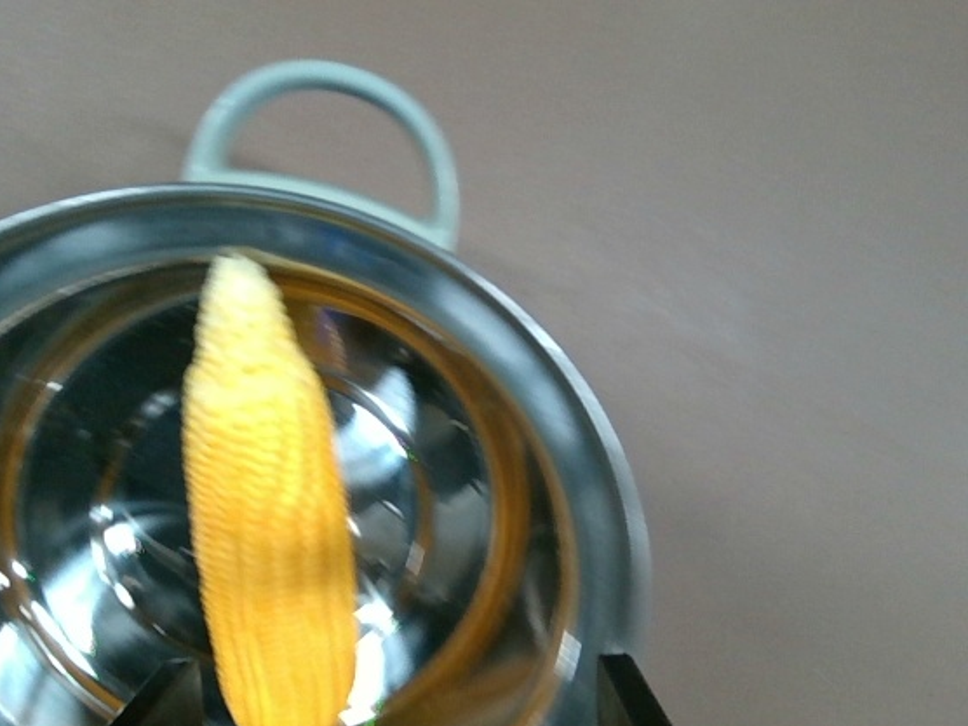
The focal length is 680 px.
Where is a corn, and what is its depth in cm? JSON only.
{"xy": [265, 495], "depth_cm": 19.9}
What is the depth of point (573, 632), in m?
0.210
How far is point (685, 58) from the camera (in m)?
0.305
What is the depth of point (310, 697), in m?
0.233
